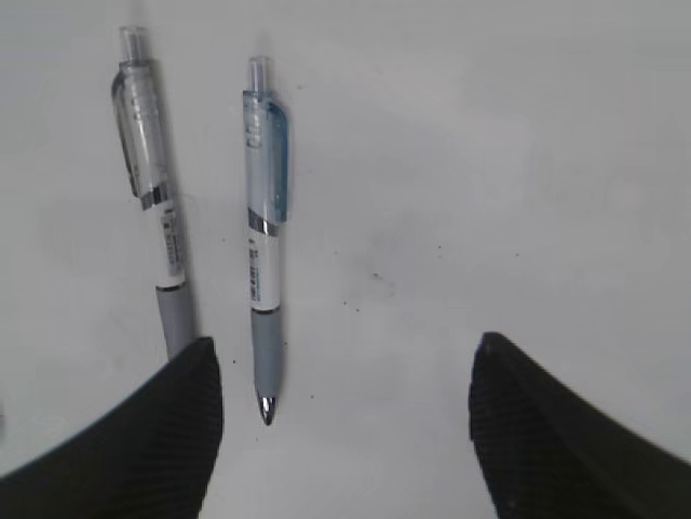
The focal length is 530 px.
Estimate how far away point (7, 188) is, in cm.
20.9
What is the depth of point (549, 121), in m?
0.198
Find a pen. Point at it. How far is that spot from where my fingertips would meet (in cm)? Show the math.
Where the fingertips would meet: at (342, 350), depth ≈ 12.1 cm
Pen: at (133, 91), depth ≈ 18.8 cm
Ahead = object depth - fingertip depth = 18.8 - 12.1 = 6.7 cm
Right of the fingertips ≈ -7.4 cm
Down from the fingertips ≈ -7.7 cm
Total distance = √(ahead² + right² + down²) = √(6.7² + (-7.4)² + (-7.7)²) = 12.6 cm
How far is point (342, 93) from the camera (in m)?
0.196
